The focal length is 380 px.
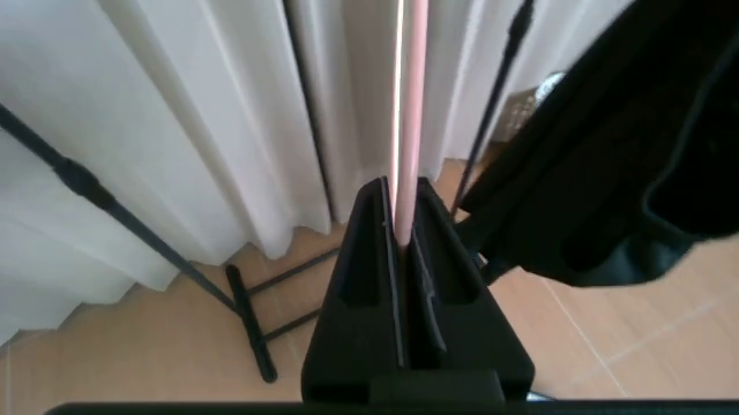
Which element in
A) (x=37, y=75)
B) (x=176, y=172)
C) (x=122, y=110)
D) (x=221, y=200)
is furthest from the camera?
(x=221, y=200)

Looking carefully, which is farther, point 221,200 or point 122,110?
point 221,200

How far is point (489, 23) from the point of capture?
0.831 m

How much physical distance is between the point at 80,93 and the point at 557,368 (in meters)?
1.306

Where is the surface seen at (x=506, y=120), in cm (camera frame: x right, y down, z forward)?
(49.6, -31.0, 131.4)

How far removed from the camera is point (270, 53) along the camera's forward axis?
0.670m

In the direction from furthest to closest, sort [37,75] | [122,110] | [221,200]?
[221,200], [122,110], [37,75]

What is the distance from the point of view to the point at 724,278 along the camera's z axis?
1204mm

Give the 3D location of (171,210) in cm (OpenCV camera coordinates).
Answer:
(-46.2, 0.4, 89.5)

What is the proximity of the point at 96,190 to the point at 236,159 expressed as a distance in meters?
0.383

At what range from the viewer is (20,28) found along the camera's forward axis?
1.558ft

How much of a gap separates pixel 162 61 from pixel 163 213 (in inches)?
16.74

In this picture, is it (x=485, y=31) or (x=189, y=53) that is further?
(x=485, y=31)

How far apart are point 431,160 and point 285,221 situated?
52.3cm

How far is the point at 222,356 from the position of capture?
1.112 meters

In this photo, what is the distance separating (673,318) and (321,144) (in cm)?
119.4

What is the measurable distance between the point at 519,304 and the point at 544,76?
721mm

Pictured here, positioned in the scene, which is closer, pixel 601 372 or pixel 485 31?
pixel 485 31

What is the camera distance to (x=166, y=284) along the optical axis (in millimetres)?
1184

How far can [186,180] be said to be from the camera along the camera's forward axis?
0.866m

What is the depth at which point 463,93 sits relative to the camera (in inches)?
41.21

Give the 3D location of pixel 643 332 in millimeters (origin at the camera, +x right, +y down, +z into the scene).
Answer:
(850, 379, 1132)

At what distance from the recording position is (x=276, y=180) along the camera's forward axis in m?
1.029
